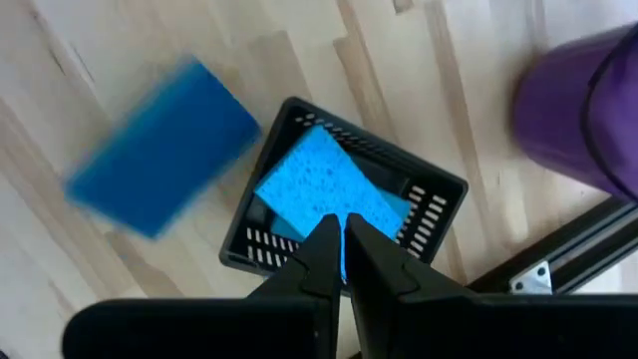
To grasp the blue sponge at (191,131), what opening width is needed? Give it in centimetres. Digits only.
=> 6.6
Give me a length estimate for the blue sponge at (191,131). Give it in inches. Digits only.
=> 4.9
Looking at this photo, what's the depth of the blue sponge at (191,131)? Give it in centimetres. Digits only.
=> 23.0
